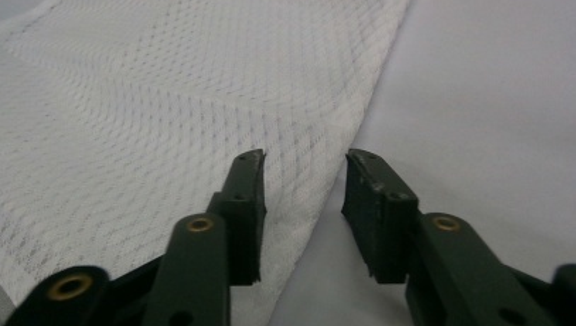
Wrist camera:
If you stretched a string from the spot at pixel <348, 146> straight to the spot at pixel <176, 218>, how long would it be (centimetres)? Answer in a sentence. The distance of the spot at pixel <348, 146> from the spot at pixel <176, 218> is about 7 cm.
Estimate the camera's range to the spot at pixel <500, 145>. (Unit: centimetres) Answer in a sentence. The camera sees the spot at pixel <500, 145> at a depth of 11 cm.
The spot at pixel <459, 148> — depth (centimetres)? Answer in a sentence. Measured from the camera, the spot at pixel <459, 148> is 11 cm away.
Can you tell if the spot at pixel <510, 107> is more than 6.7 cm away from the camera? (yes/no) Yes.
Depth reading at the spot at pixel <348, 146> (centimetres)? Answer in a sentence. From the look of it, the spot at pixel <348, 146> is 11 cm from the camera.
